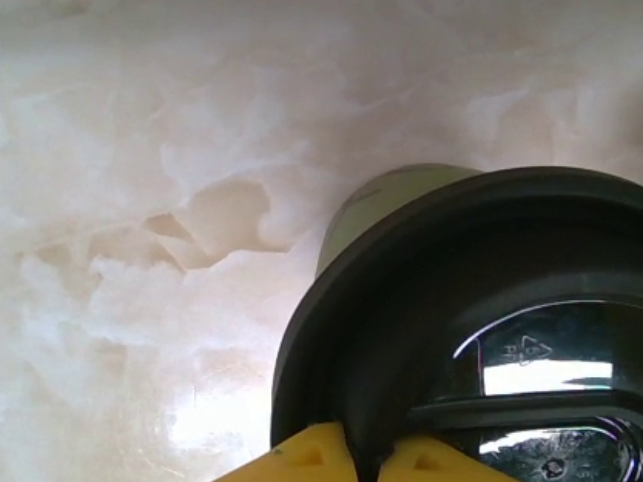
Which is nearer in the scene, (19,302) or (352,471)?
(352,471)

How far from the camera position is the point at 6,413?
0.213m

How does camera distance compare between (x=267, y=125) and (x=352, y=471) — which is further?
(x=267, y=125)

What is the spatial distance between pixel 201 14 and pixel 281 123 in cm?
4.0

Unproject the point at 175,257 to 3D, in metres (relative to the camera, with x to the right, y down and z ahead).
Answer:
(-0.048, 0.006, 0.203)

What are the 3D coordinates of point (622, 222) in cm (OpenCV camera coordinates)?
(4.6, -0.3, 9.0)

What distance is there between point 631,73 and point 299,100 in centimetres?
11.0

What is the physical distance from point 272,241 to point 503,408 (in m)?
0.128

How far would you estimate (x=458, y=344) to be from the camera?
8.1 cm

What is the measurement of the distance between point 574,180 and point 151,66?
142 mm

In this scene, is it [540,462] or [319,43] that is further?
[319,43]

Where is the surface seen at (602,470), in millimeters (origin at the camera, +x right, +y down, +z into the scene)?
(45, 37, 94)

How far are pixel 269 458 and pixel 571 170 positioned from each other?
61 millimetres

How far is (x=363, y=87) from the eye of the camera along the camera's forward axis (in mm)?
192

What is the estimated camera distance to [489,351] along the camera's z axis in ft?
0.276

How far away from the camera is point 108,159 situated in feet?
0.639

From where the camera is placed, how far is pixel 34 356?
20.9 cm

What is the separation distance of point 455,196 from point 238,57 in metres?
0.121

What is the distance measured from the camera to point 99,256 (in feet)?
0.662

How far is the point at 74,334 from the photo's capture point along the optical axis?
208 millimetres

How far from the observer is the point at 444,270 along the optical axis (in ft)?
0.279
